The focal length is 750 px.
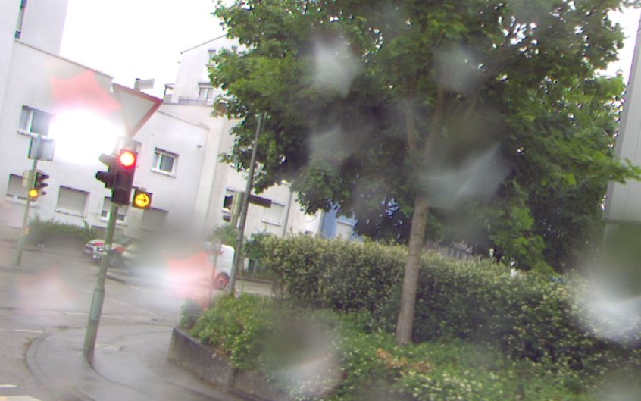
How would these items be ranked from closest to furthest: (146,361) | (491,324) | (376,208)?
(491,324), (146,361), (376,208)

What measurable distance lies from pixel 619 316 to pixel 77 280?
72.7ft

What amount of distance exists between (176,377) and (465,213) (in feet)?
31.2

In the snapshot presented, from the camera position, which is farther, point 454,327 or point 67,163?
point 67,163

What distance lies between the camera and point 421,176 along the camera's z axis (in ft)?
31.2

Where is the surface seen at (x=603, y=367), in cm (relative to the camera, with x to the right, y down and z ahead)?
(294, 165, 738)

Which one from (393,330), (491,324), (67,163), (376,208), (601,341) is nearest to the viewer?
(601,341)

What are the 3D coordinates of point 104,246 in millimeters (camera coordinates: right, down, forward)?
(-9307, 2005, 33971)

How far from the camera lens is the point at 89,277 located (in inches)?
1115

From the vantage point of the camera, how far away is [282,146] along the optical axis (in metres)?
18.8

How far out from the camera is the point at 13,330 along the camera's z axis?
46.2ft

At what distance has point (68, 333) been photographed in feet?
44.7

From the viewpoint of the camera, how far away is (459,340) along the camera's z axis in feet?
28.1

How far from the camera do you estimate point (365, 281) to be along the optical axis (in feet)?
35.4

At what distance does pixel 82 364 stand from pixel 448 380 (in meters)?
6.30

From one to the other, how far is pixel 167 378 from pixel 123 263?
21864mm

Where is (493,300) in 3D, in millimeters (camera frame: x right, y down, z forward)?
(2087, 1146, 8784)

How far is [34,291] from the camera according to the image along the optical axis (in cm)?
2124

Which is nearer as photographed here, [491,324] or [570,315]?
[570,315]

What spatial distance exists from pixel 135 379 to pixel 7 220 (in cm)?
3120

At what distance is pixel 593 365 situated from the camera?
291 inches

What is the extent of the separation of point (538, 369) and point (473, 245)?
16217mm
